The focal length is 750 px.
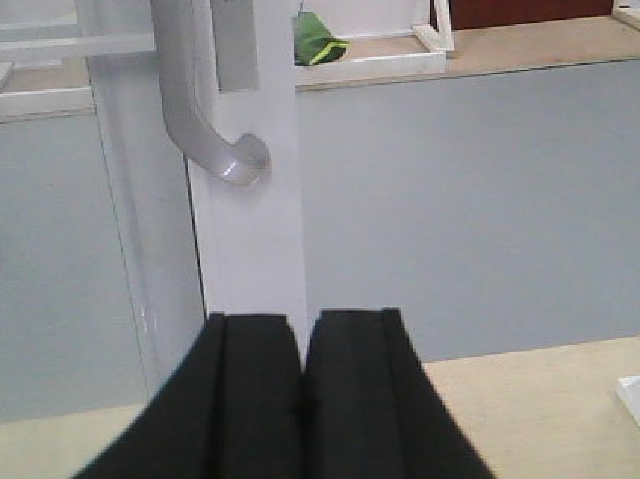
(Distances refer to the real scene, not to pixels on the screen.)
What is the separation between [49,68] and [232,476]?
1.446ft

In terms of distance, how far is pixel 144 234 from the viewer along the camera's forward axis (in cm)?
54.2

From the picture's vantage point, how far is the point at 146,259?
553 millimetres

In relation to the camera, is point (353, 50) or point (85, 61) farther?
point (353, 50)

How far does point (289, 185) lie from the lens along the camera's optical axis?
0.530 m

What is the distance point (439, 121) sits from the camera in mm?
2493

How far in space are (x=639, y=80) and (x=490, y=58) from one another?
0.560 m

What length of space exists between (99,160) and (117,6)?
112 mm

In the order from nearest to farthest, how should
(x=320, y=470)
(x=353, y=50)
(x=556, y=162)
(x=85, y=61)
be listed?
(x=320, y=470) → (x=85, y=61) → (x=556, y=162) → (x=353, y=50)

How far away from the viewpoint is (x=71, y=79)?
18.72 inches

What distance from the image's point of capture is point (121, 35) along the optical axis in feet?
1.508

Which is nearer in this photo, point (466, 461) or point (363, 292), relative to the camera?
point (466, 461)

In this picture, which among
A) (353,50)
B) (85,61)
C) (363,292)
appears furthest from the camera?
(353,50)

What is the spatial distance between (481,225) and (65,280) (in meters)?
1.467

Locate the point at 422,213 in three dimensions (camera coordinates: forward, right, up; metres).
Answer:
(1.972, 0.270, 0.068)

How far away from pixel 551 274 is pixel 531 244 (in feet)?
0.429

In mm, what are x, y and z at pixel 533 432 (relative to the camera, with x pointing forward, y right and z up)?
(1290, 353, -319)

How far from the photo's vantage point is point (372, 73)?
2.840m

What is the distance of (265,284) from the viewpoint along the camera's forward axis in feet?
1.869

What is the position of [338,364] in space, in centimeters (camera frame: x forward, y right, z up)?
(9.9, 0.2, -1.6)

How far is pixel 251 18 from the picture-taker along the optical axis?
18.08 inches

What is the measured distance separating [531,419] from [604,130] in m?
1.365

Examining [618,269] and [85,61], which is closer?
[85,61]
